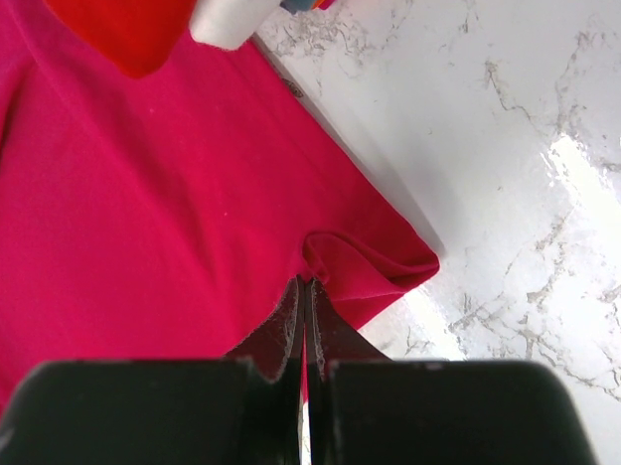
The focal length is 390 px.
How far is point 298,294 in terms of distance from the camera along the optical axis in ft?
0.412

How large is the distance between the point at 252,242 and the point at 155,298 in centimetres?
10.4

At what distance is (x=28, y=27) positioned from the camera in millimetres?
249

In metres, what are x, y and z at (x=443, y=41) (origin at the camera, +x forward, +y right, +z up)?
(0.161, 0.056, 0.080)

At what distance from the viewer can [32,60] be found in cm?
26.8

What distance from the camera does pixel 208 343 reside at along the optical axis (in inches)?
10.56

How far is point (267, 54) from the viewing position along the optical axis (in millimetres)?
196

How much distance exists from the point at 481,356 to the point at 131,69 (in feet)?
0.631

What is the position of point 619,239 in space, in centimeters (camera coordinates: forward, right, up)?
(15.3, 12.3, -0.3)

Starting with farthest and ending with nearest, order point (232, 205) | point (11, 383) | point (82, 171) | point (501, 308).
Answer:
point (11, 383) > point (82, 171) > point (232, 205) > point (501, 308)

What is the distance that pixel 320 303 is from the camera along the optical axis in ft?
0.383

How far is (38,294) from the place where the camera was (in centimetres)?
35.6

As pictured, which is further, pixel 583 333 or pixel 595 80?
pixel 583 333

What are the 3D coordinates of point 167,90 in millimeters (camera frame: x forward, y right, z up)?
(226, -84, 83)

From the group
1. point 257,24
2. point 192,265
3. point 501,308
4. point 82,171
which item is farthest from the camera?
point 82,171

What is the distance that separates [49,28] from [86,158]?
8.3 cm

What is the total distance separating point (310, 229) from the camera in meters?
0.209

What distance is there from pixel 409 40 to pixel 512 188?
0.077m

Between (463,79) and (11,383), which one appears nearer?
(463,79)

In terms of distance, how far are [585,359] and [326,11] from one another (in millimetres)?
196

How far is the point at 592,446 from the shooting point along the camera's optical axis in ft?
0.587

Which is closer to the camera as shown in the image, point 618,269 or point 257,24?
point 257,24

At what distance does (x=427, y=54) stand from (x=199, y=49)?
0.121m
